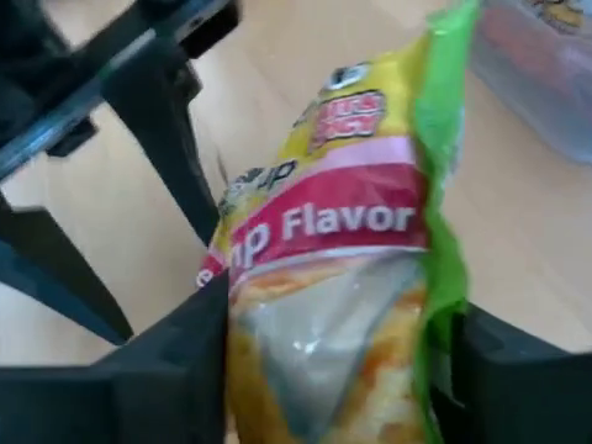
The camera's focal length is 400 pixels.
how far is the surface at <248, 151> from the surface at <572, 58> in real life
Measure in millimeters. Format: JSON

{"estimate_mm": 158}

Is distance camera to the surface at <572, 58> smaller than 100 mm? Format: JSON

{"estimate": false}

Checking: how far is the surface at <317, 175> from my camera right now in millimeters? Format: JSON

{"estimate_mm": 91}

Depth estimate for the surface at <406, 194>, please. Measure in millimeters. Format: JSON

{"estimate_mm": 84}

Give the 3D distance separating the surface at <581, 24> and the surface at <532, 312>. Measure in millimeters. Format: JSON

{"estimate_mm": 115}

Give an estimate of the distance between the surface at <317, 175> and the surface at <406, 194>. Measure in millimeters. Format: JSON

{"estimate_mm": 20}

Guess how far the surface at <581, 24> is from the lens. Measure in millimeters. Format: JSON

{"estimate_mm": 164}

